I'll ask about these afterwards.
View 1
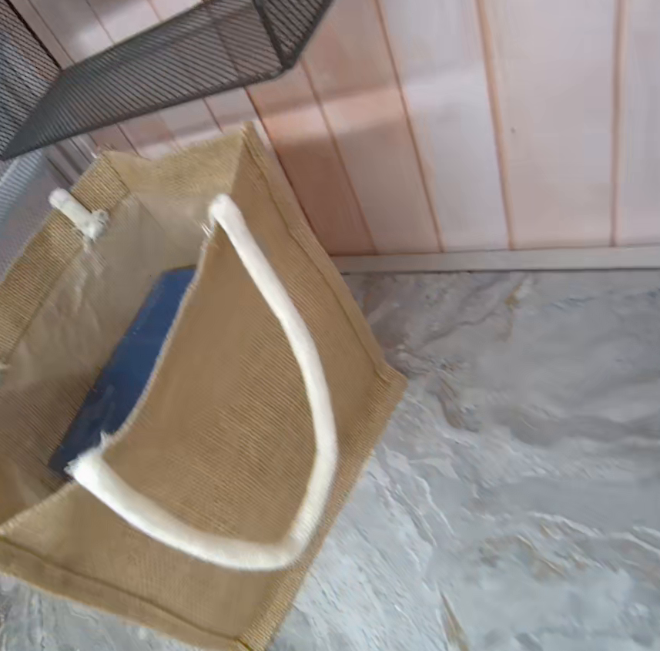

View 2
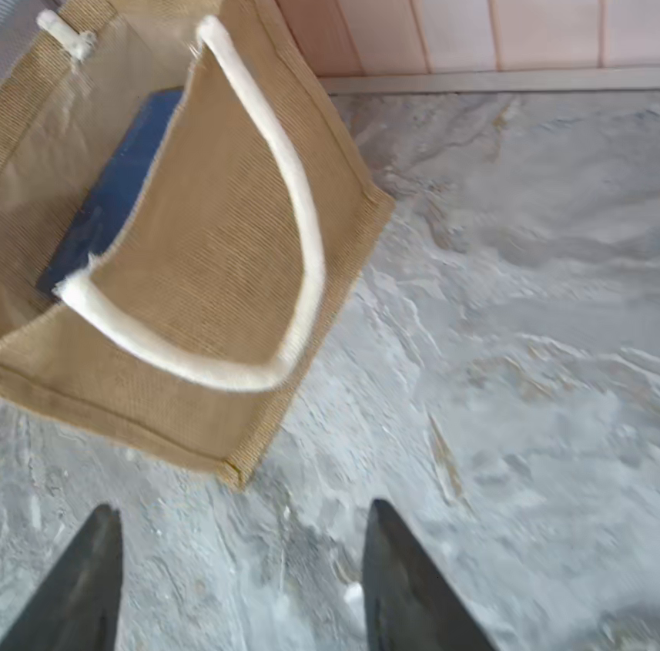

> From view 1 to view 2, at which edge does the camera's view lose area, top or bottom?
top
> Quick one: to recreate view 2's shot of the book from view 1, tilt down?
yes
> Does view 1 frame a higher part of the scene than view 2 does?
yes
